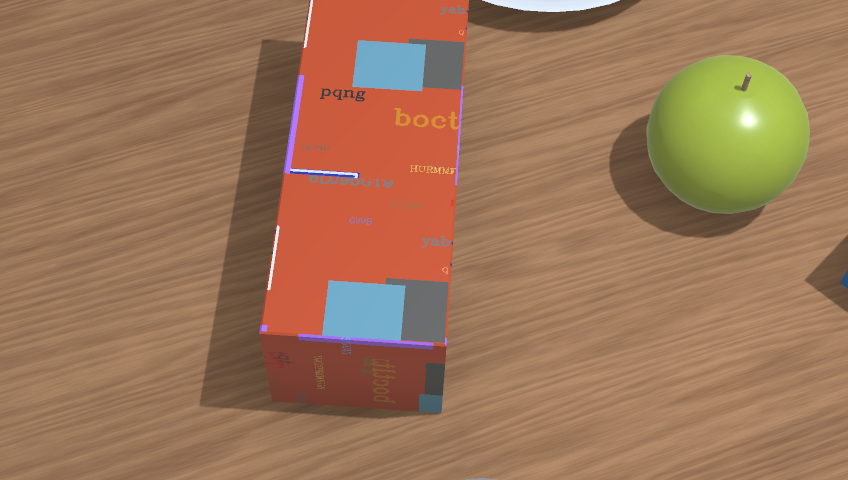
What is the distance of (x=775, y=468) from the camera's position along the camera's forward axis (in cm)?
55.4

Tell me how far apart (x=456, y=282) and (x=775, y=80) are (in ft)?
0.558

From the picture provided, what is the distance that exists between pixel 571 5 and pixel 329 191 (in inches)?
7.57

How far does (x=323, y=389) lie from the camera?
0.551m

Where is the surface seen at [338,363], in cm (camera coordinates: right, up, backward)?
(-3.5, -5.0, -52.9)

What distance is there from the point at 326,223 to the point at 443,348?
0.242 feet

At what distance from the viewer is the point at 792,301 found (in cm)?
59.7

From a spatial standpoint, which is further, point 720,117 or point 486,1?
point 486,1

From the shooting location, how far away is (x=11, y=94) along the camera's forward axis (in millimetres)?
651

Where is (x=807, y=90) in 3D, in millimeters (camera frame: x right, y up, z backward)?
(196, 76, -662)

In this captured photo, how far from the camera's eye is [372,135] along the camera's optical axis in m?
0.561

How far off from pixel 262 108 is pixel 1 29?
0.147 metres

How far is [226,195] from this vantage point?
621mm

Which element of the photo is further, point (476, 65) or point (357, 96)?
point (476, 65)

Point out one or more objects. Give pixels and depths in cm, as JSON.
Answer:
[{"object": "box", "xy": [368, 208], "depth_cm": 54.1}]

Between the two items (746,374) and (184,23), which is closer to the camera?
(746,374)

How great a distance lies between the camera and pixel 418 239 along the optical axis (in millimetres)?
534

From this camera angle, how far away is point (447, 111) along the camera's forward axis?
56.9 cm
